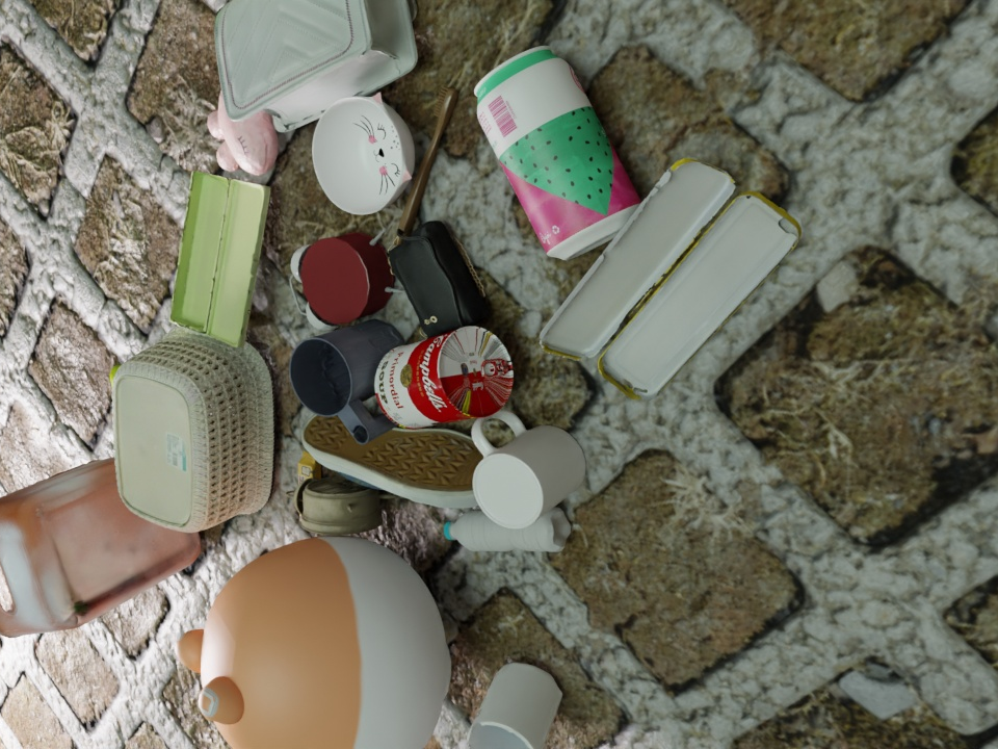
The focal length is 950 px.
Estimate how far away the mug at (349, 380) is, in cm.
100.0
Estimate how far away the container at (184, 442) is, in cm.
116.3
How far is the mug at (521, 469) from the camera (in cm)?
91.3
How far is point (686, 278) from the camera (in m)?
0.78
